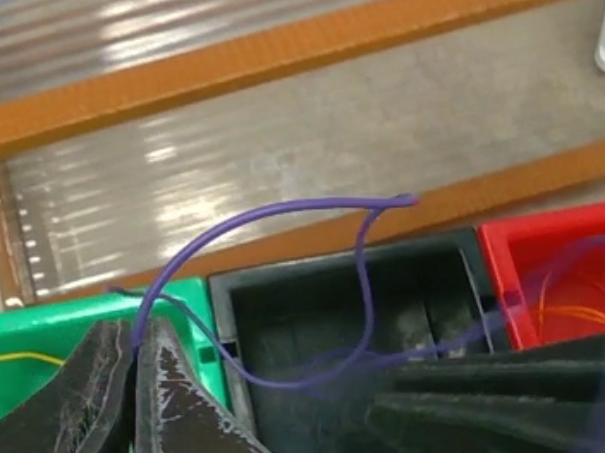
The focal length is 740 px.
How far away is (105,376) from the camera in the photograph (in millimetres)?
104

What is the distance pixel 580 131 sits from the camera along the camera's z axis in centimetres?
46.3

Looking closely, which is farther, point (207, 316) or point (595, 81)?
point (595, 81)

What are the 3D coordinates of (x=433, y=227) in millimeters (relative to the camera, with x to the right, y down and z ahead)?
(67, 0, 411)

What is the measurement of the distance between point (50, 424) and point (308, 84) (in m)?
0.388

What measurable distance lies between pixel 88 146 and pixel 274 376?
0.172 m

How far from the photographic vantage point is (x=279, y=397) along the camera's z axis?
1.265ft

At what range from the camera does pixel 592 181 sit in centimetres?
43.1

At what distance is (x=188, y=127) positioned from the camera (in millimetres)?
438

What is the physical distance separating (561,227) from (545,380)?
144 mm

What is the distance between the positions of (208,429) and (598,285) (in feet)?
1.204

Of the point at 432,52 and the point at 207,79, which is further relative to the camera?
the point at 432,52

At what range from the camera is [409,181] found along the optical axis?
441 millimetres

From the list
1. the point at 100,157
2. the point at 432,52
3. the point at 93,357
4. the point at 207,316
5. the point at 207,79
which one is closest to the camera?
the point at 93,357

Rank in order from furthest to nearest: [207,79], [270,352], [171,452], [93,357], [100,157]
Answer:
1. [100,157]
2. [270,352]
3. [207,79]
4. [93,357]
5. [171,452]

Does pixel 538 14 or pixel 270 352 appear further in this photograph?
pixel 538 14

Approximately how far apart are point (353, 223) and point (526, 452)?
8.79 inches

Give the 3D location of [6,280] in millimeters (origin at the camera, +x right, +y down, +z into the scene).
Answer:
(-150, 28, 356)

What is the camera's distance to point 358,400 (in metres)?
0.389

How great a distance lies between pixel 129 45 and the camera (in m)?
0.447

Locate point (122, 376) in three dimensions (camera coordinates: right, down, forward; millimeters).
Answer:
(-26, 22, 105)

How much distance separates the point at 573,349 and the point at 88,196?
288mm

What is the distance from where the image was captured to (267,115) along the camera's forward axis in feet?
1.463
